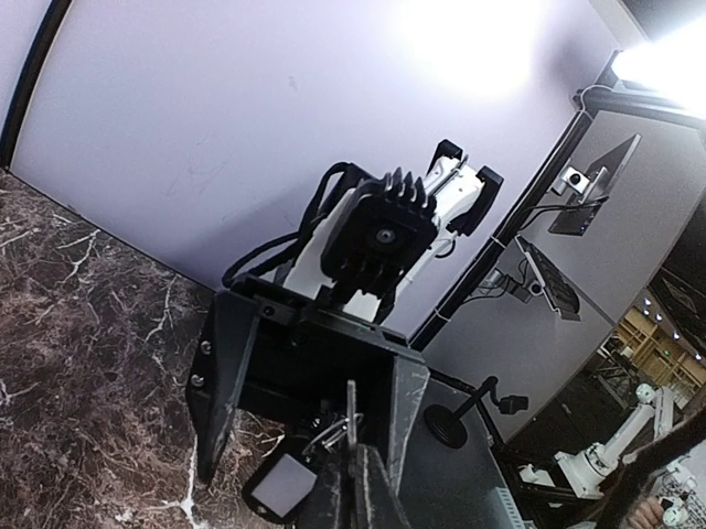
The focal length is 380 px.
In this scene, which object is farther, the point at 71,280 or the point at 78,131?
the point at 78,131

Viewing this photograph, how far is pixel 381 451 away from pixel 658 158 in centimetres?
142.3

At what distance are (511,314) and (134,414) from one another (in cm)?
104.4

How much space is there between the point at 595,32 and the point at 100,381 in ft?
3.49

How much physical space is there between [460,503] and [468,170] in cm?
53.0

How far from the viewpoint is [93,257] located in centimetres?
52.5

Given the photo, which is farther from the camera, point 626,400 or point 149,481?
point 626,400

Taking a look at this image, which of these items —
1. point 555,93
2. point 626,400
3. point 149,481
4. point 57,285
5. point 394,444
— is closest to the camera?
point 394,444

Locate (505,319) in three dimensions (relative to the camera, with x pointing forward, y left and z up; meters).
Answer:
(1.085, -0.496, -0.161)

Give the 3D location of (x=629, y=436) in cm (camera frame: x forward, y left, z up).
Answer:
(72.2, -74.3, -44.4)

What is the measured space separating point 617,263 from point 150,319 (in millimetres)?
1386

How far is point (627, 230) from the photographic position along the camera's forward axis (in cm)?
105.3

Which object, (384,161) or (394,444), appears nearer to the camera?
(394,444)

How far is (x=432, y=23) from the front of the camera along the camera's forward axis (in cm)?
57.2

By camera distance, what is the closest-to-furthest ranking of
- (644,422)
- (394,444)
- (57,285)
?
1. (394,444)
2. (57,285)
3. (644,422)

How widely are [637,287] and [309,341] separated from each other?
1.50 m

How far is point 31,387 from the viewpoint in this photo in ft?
0.96

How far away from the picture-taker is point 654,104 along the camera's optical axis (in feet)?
1.41

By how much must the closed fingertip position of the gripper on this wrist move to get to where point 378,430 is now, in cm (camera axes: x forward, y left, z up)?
(6.5, -1.3, -1.9)

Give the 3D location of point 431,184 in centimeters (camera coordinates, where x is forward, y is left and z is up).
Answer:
(41.8, -10.0, 9.3)

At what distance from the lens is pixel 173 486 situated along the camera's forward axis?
31.9cm

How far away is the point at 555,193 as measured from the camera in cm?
71.7

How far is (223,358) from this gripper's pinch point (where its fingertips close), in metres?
0.07

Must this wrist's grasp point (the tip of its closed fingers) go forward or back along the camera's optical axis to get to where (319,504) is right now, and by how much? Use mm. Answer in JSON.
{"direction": "back", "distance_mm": 25}

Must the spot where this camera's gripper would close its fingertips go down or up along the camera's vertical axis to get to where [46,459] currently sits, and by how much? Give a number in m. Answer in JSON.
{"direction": "down", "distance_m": 0.128}

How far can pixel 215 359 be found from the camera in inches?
5.45

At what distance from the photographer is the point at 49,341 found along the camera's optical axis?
1.160 feet
